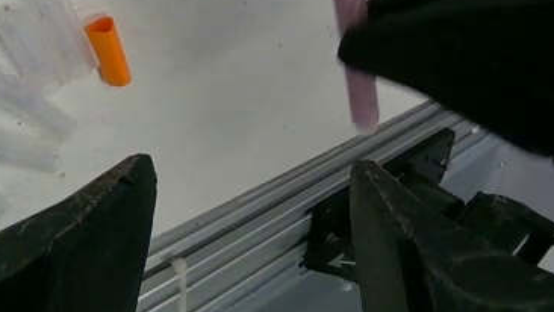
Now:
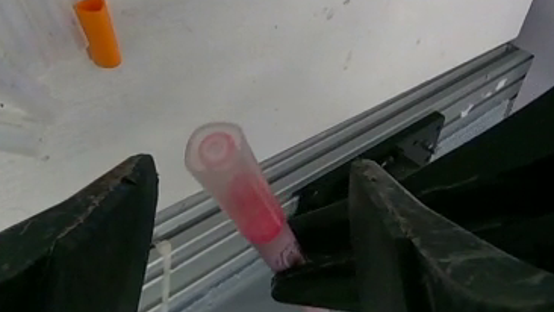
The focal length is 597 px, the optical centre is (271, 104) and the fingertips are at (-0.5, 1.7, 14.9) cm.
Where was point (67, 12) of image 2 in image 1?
[78, 34]
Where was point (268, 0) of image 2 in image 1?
[271, 19]
